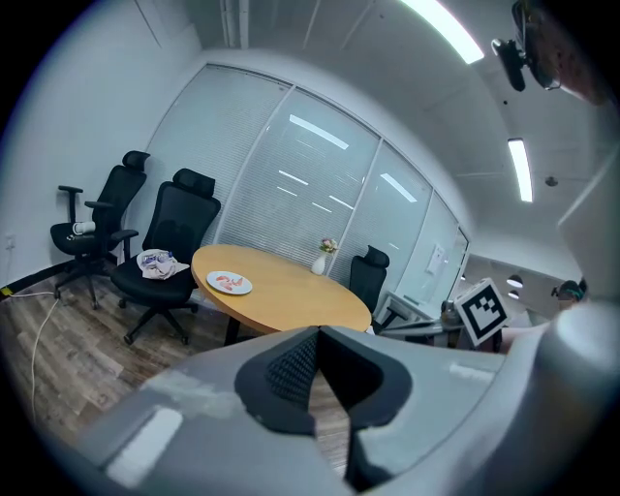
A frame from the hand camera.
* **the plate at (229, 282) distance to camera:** 17 inches.
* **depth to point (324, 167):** 48 inches.
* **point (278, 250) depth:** 50 inches.
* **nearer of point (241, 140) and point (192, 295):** Point (241, 140).
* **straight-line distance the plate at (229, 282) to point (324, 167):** 48 inches.
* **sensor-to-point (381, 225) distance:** 59 inches.
